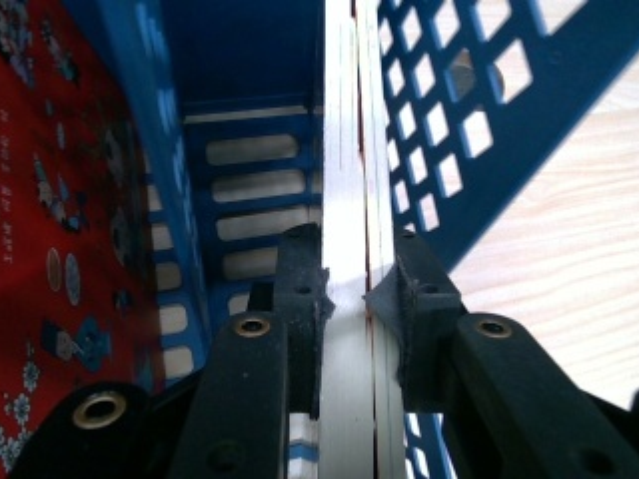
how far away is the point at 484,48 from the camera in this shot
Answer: 11.4 cm.
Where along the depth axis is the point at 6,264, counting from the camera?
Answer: 10.6 cm.
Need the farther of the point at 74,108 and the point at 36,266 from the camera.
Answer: The point at 74,108.
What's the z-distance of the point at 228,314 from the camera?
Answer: 24.6 cm.
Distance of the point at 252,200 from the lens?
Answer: 26.3 cm.
